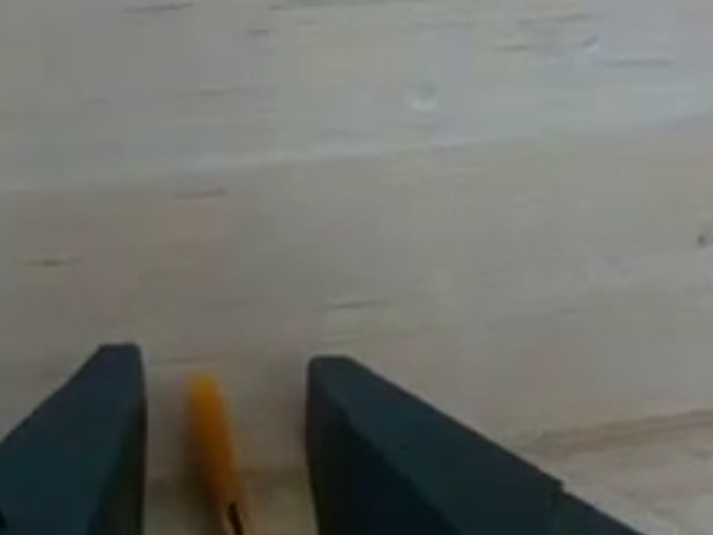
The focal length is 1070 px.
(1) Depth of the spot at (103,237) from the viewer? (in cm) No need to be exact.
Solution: 10 cm
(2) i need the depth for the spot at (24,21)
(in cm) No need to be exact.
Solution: 10 cm
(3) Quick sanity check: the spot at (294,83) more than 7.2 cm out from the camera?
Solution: Yes
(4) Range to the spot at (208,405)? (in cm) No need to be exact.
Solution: 11 cm
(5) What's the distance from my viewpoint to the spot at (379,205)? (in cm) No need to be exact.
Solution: 11 cm
